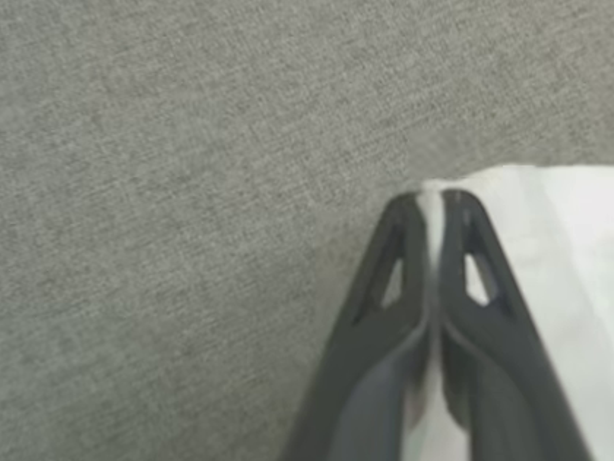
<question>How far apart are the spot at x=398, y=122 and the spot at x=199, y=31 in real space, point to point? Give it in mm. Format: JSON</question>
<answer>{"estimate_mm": 55}</answer>
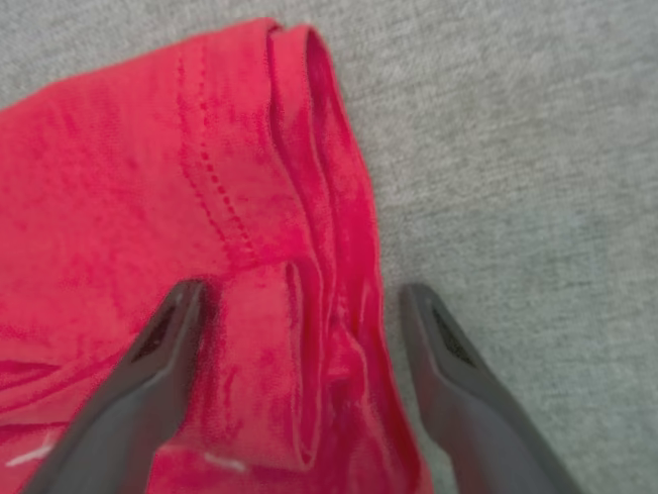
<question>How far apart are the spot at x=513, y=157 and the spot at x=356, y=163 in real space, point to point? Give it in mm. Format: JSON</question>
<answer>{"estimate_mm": 27}</answer>
